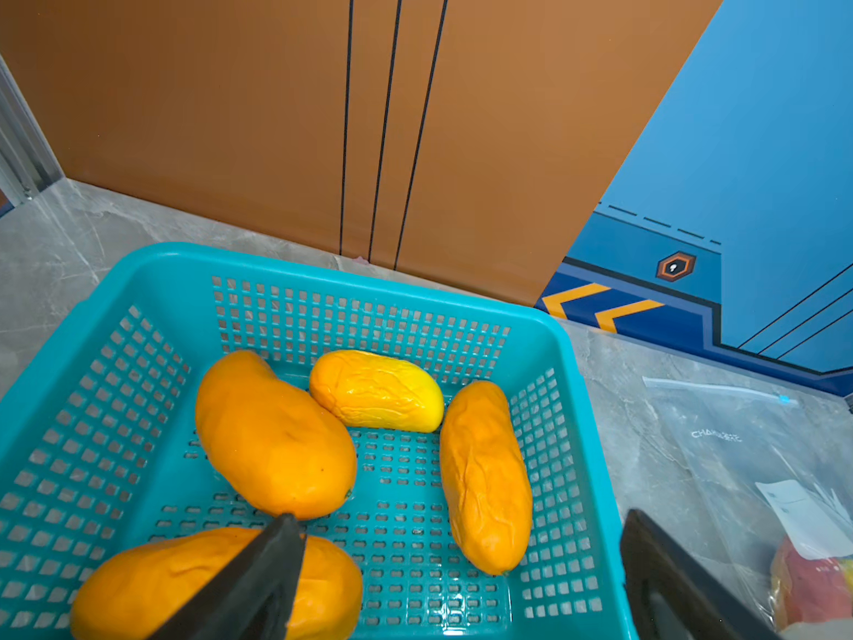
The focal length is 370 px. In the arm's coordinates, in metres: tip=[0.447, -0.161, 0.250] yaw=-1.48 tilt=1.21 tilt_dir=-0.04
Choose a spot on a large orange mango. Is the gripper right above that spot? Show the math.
Large orange mango: at (275, 443)
Where the gripper would land: (361, 617)
Offset right in the image ≈ -0.078 m
Offset up in the image ≈ 0.081 m
Image right, in the arm's axes = (cos(yaw), sin(yaw)) = (cos(-1.48), sin(-1.48)) = (0.091, -0.996)
Image up, in the arm's axes = (-sin(yaw), cos(yaw)) = (0.996, 0.091)
Move = offset right · image right + offset up · image up = -0.078 · (0.091, -0.996) + 0.081 · (0.996, 0.091) = (0.074, 0.085) m
Goal = tip + move = (0.447, -0.161) + (0.074, 0.085) = (0.521, -0.076) m
Distance to move = √(0.074² + 0.085²) = 0.113 m
Lined up (within 0.02 m)? 0.113 ≥ 0.02, so no
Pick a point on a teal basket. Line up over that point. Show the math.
Teal basket: at (82, 475)
Where the gripper would land: (361, 617)
Offset right in the image ≈ -0.181 m
Offset up in the image ≈ 0.057 m
Image right, in the arm's axes = (cos(yaw), sin(yaw)) = (cos(-1.48), sin(-1.48)) = (0.091, -0.996)
Image up, in the arm's axes = (-sin(yaw), cos(yaw)) = (0.996, 0.091)
Move = offset right · image right + offset up · image up = -0.181 · (0.091, -0.996) + 0.057 · (0.996, 0.091) = (0.040, 0.185) m
Goal = tip + move = (0.447, -0.161) + (0.040, 0.185) = (0.487, 0.024) m
Distance to move = √(0.040² + 0.185²) = 0.189 m
Already lined up (within 0.02 m)? 0.189 ≥ 0.02, so no
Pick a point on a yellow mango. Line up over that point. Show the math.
Yellow mango: at (370, 388)
Where the gripper would land: (361, 617)
Offset right in the image ≈ -0.023 m (measured parallel to the ground, though from here the point appears right of the landing spot)
Offset up in the image ≈ 0.138 m
Image right, in the arm's axes = (cos(yaw), sin(yaw)) = (cos(-1.48), sin(-1.48)) = (0.091, -0.996)
Image up, in the arm's axes = (-sin(yaw), cos(yaw)) = (0.996, 0.091)
Move = offset right · image right + offset up · image up = -0.023 · (0.091, -0.996) + 0.138 · (0.996, 0.091) = (0.135, 0.035) m
Goal = tip + move = (0.447, -0.161) + (0.135, 0.035) = (0.582, -0.126) m
Distance to move = √(0.135² + 0.035²) = 0.139 m
Already lined up (within 0.02 m)? 0.139 ≥ 0.02, so no
